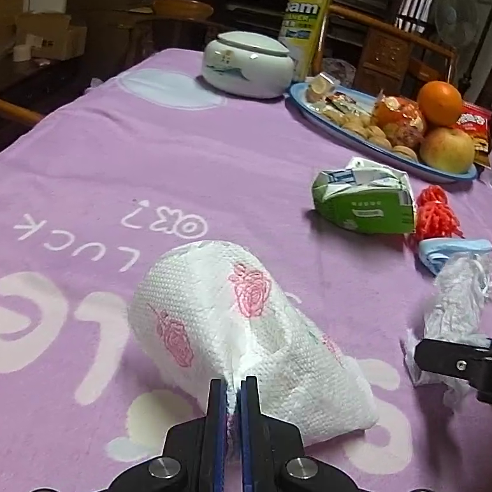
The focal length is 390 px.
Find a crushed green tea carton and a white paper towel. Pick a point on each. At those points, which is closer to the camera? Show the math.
Crushed green tea carton: at (369, 199), depth ≈ 28.4 cm
White paper towel: at (207, 313), depth ≈ 13.6 cm
Compare the depths: 13.6 < 28.4
Answer: white paper towel
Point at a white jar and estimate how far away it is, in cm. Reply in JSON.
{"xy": [242, 64], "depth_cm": 47.9}
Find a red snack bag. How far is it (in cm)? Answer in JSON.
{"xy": [476, 121], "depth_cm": 51.7}
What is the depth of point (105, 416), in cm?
16.3
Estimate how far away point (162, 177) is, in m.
0.312
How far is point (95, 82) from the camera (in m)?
1.884
